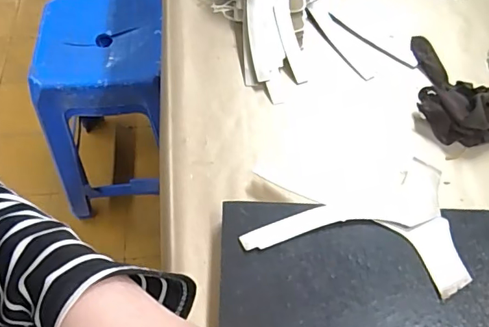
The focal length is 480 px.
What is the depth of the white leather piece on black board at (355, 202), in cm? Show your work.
Endpoints: (248, 232), (466, 286)
Actual size ≈ 18.2 cm
Size in pixels = √((466 − 248)² + (286 − 232)²) = 225 px
Depth = focal length × actual size / size in pixels = 480 × 18.2 / 225 = 38.8 cm
